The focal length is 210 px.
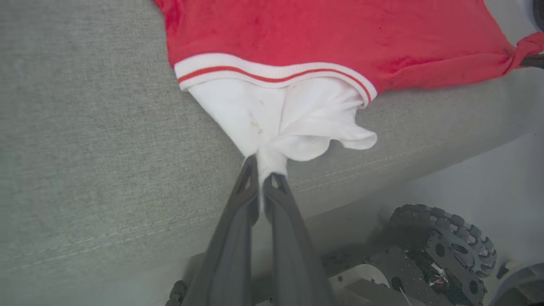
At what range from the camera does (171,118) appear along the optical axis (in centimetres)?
14.4

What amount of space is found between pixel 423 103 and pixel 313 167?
0.147 m

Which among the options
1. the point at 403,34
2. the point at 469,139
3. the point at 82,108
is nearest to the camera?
the point at 82,108

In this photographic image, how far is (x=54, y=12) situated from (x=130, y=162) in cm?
12.4

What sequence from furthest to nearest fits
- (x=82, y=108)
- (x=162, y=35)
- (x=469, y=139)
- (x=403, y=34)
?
(x=469, y=139) > (x=403, y=34) > (x=162, y=35) > (x=82, y=108)

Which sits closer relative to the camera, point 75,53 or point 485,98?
point 75,53

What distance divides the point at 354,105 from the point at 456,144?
0.166 meters

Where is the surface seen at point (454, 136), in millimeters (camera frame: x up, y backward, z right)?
(11, -231, 211)

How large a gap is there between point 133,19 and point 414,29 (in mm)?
263

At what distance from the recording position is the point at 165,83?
0.479ft

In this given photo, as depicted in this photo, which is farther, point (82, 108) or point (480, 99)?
point (480, 99)

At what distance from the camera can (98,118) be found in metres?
0.131

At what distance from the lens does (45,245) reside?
0.121 m

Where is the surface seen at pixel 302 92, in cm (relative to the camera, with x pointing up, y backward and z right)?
(4.0, -15.7, 2.3)

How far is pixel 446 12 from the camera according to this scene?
236 millimetres

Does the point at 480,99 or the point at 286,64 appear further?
the point at 480,99

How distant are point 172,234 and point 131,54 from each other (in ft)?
0.432

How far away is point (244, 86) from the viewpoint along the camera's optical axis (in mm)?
149

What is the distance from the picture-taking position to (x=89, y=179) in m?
0.127

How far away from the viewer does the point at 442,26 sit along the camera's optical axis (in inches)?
8.93

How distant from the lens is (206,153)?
14.9cm

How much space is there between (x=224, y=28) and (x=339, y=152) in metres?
0.137

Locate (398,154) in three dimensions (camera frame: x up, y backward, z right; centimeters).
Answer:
(-0.9, -20.9, 12.9)
